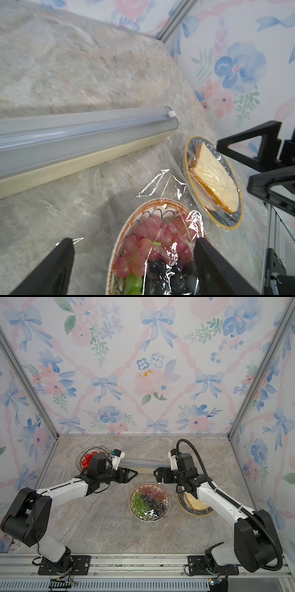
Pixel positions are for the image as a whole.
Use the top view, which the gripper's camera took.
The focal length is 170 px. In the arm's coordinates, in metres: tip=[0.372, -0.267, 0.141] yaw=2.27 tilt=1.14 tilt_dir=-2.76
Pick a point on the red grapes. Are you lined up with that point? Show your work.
Red grapes: at (147, 230)
Spot straight below the gripper: (71, 253)
Offset right in the image ≈ 0.080 m
Offset up in the image ≈ 0.024 m
Image right, in the arm's axes = (cos(yaw), sin(yaw)) = (cos(2.27), sin(2.27)) = (-0.644, 0.765)
Image up, in the arm's axes = (-sin(yaw), cos(yaw)) = (-0.765, -0.644)
Move = offset right × image right + offset up × image up = 0.080 × (-0.644, 0.765) + 0.024 × (-0.765, -0.644) = (-0.070, 0.046) m
Target = tip + move = (0.372, -0.267) + (-0.070, 0.046) = (0.302, -0.221) m
Distance to move = √((-0.070)² + 0.046²) = 0.084 m
Lined up (within 0.02 m)? 0.084 ≥ 0.02, so no
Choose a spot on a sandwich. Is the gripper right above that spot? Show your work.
Sandwich: at (216, 179)
Spot straight below the gripper: (71, 253)
Offset right in the image ≈ 0.270 m
Offset up in the image ≈ 0.133 m
Image right, in the arm's axes = (cos(yaw), sin(yaw)) = (cos(2.27), sin(2.27)) = (-0.644, 0.765)
Image up, in the arm's axes = (-sin(yaw), cos(yaw)) = (-0.765, -0.644)
Move = offset right × image right + offset up × image up = 0.270 × (-0.644, 0.765) + 0.133 × (-0.765, -0.644) = (-0.276, 0.121) m
Target = tip + move = (0.372, -0.267) + (-0.276, 0.121) = (0.096, -0.146) m
Distance to move = √((-0.276)² + 0.121²) = 0.301 m
Lined up (within 0.02 m)? 0.301 ≥ 0.02, so no
